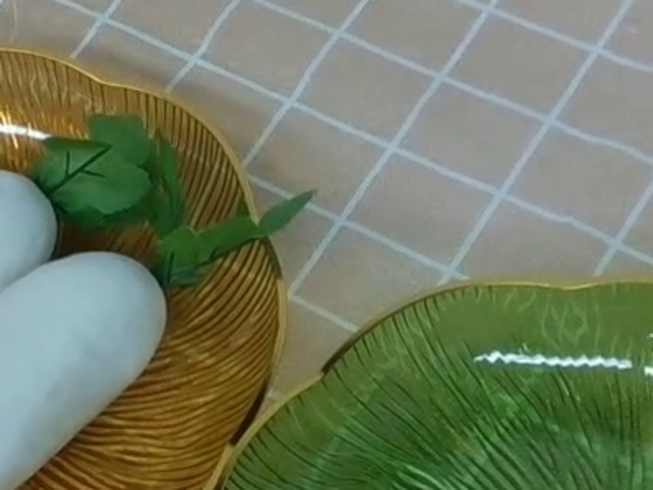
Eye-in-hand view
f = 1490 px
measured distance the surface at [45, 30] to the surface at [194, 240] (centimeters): 15.8
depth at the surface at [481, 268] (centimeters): 57.8
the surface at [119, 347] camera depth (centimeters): 48.8
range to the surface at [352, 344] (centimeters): 52.2
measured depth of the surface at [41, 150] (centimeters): 57.8
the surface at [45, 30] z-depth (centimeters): 63.4
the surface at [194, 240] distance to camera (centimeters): 52.7
